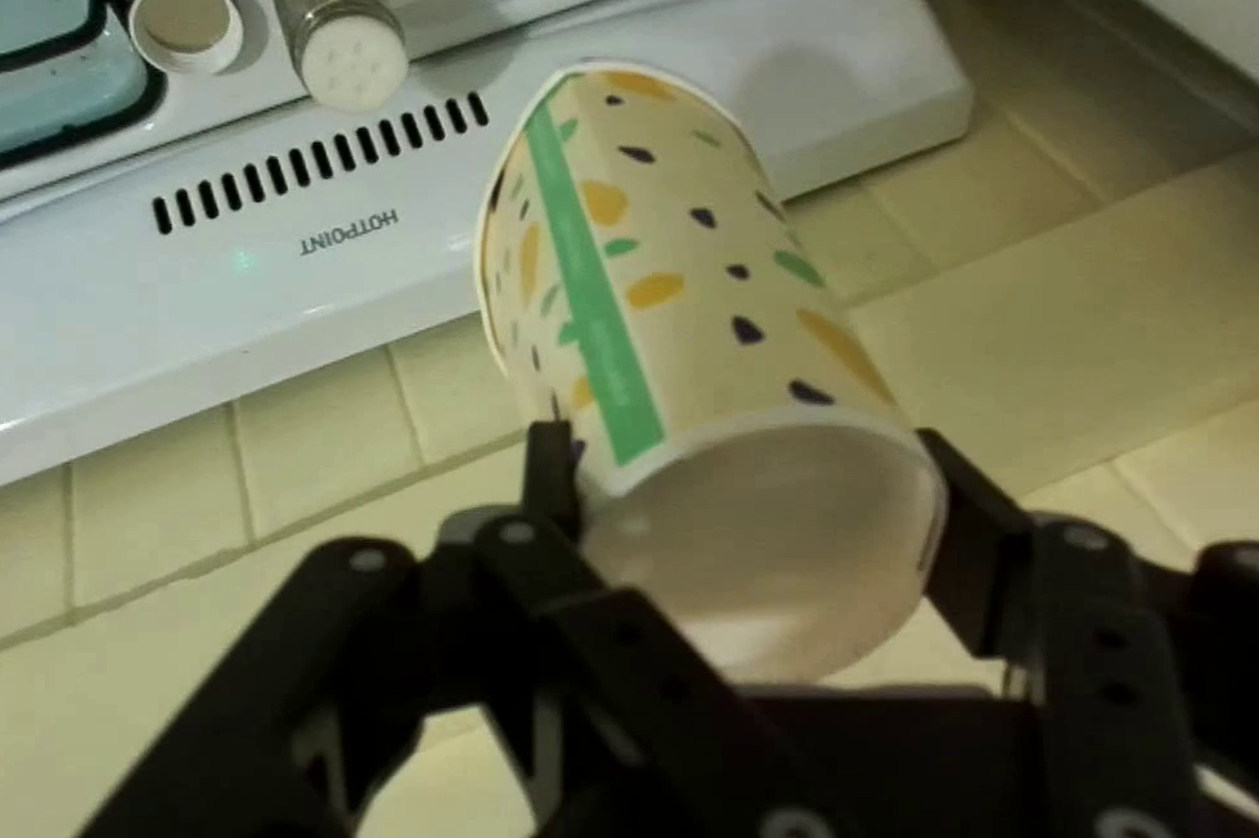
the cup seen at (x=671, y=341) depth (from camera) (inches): 5.6
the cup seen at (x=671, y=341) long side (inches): 5.1
